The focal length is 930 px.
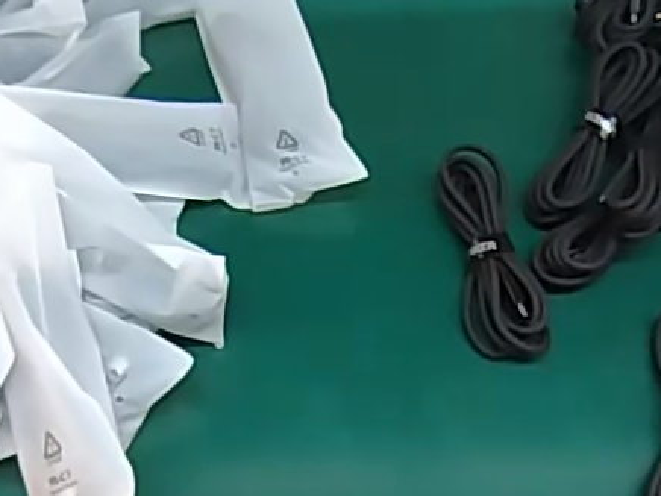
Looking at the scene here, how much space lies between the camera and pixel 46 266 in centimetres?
38.8

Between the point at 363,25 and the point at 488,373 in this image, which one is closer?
the point at 488,373

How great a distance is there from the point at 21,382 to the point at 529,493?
0.23 m

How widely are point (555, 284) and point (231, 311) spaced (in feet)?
0.53

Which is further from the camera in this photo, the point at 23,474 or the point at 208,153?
the point at 208,153

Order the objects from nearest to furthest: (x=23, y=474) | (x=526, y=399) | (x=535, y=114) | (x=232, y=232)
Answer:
(x=23, y=474)
(x=526, y=399)
(x=232, y=232)
(x=535, y=114)

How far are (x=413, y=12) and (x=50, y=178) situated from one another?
276 millimetres

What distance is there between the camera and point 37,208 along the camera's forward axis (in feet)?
1.28

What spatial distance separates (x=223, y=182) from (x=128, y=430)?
13.8 centimetres

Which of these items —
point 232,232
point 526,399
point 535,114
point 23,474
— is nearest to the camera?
point 23,474

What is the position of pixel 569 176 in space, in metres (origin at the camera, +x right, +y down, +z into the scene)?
(0.123, -0.036, 0.482)

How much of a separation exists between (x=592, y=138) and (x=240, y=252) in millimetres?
191

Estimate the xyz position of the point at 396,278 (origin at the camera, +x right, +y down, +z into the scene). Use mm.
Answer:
(34, 16, 483)

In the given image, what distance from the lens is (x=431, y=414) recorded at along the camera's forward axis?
43.5 cm

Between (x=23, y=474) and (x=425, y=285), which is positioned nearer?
(x=23, y=474)

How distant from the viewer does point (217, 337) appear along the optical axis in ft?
1.44

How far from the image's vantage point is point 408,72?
560 millimetres

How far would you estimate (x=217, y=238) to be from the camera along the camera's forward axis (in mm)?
481

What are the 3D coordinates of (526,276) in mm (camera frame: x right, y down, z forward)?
(94, 14, 444)

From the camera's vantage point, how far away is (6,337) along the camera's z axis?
38.7 centimetres

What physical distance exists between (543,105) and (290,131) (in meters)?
0.15

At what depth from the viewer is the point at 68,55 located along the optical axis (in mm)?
507

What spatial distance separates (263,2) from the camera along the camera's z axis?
1.784 feet
